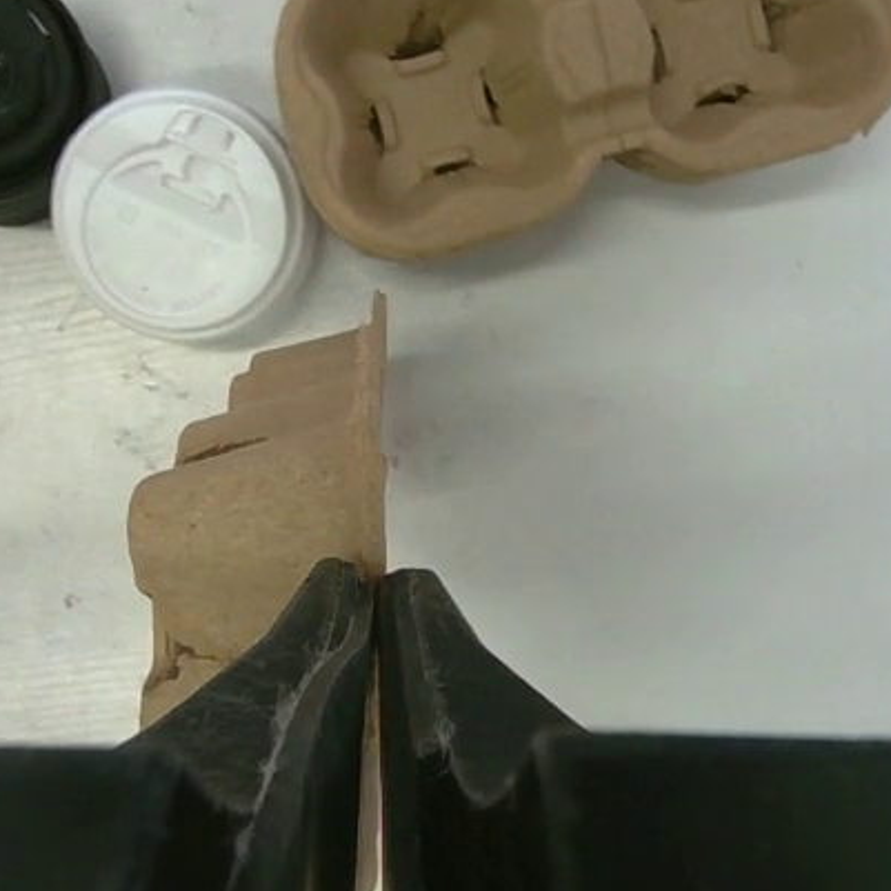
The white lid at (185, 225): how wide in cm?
8.4
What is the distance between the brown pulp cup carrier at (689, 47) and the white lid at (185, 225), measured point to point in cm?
19.8
